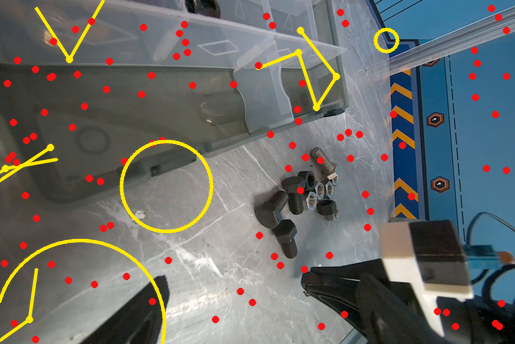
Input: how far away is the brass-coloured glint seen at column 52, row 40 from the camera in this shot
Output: About 8.7 cm
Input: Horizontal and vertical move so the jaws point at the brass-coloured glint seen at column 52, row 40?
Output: Left: 9.2 cm; up: 9.8 cm
